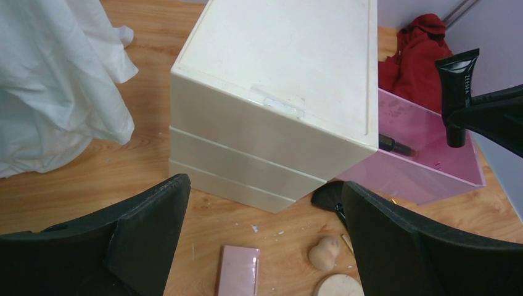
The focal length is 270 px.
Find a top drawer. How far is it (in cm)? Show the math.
Location: (275, 69)
Endpoints: (171, 89), (377, 89)
Span in the image = 377 - 171 = 206 px
True span: about 17.8 cm
Depth = focal length * true span / span in the image = 270 * 17.8 / 206 = 23.3 cm
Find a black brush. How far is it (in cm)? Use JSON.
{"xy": [325, 200], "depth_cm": 44.7}
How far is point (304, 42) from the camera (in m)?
0.243
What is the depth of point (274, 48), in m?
0.226
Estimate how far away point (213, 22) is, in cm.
21.5
